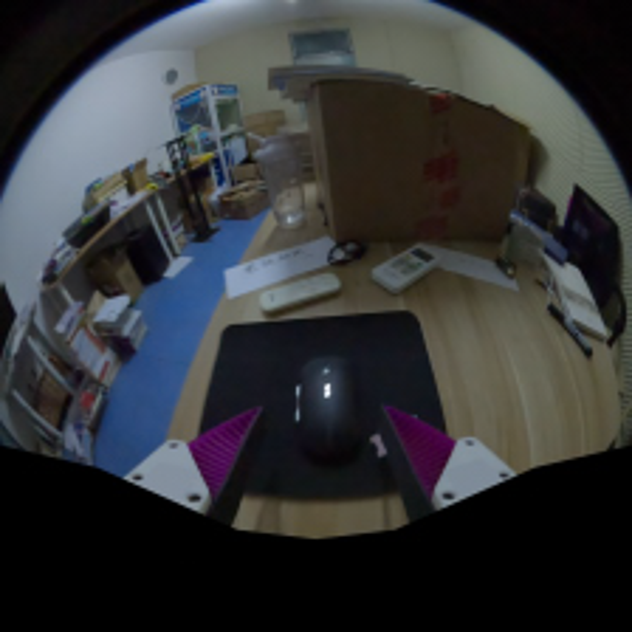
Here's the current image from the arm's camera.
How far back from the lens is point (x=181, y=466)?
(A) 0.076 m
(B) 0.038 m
(A)
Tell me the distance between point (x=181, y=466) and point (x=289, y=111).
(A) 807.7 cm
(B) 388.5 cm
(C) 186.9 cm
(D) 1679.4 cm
(B)
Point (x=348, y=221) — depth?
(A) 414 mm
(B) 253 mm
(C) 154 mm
(A)
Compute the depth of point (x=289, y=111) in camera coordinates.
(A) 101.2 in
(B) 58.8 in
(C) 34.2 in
(A)
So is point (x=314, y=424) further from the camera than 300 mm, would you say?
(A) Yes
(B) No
(B)
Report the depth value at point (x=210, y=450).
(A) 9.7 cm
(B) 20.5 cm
(A)
